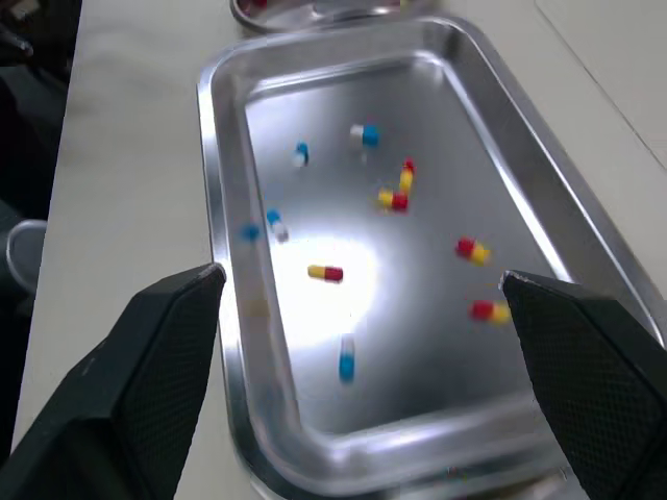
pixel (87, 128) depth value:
0.301 m
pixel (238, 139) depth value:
0.281 m
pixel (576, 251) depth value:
0.218 m
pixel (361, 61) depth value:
0.313 m
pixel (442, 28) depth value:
0.299 m
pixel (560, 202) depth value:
0.227 m
